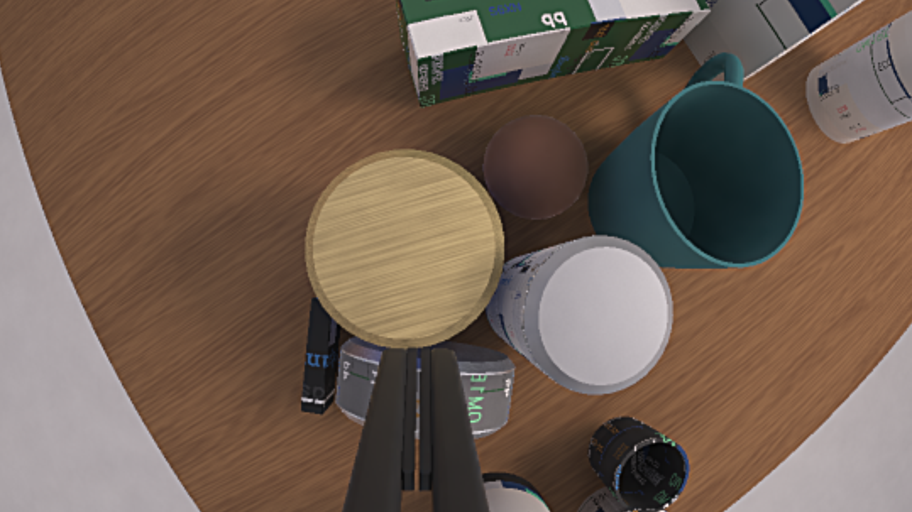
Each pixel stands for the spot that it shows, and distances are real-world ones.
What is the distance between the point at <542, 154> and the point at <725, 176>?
approx. 112 mm
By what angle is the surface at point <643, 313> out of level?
approx. 0°
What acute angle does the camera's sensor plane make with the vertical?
approx. 86°
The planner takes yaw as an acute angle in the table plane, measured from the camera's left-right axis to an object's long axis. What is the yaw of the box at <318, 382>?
approx. 84°
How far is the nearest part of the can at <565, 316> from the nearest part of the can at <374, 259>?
approx. 7 mm
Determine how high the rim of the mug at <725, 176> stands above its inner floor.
approx. 101 mm
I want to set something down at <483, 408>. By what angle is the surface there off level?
approx. 38°
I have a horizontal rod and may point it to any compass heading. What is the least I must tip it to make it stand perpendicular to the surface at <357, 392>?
approx. 47°
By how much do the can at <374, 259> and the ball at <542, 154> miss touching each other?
approx. 16 mm
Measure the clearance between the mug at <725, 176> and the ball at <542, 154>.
approx. 8 mm
